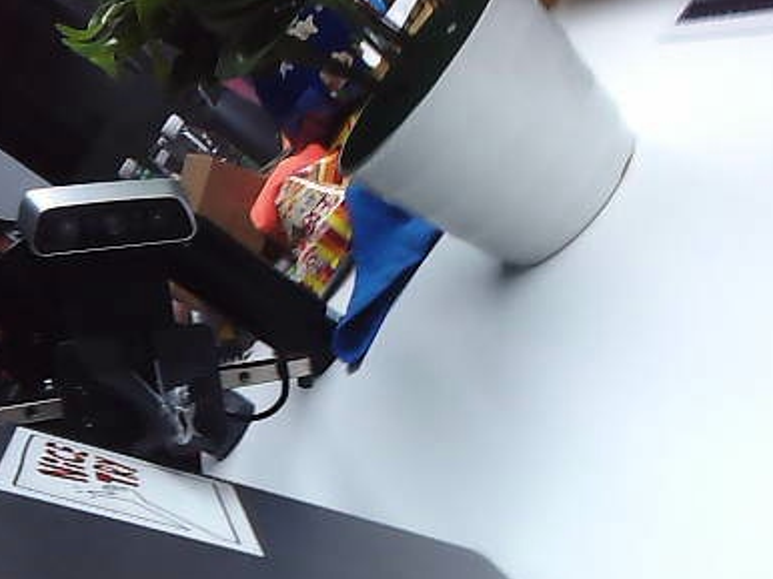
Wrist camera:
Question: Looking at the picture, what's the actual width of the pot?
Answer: 15 cm.

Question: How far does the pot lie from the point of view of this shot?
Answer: 46 cm.

